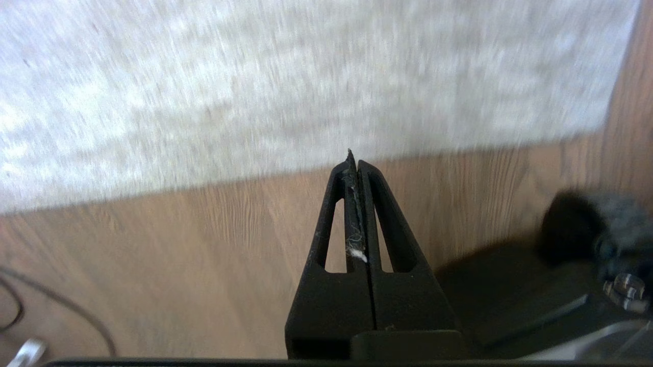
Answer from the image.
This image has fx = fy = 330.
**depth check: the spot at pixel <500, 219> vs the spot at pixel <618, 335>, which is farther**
The spot at pixel <500, 219>

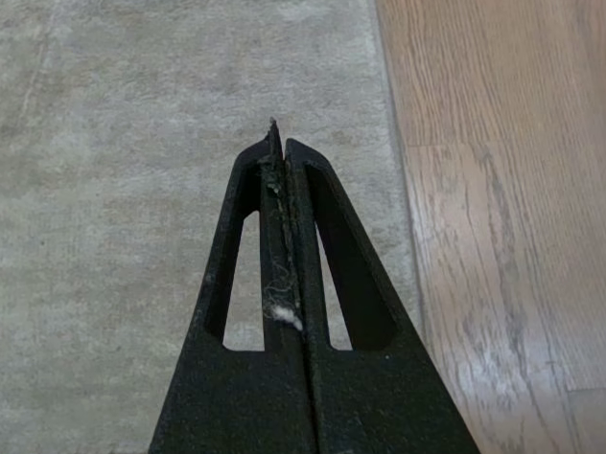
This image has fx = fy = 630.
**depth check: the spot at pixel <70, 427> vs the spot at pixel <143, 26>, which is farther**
The spot at pixel <143, 26>

